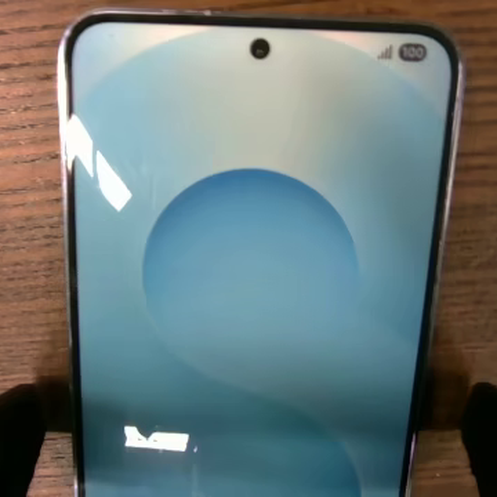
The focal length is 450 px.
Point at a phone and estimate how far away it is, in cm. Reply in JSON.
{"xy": [258, 129], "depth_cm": 8.0}
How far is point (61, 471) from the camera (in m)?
0.100
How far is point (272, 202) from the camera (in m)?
0.083
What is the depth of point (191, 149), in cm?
8.1
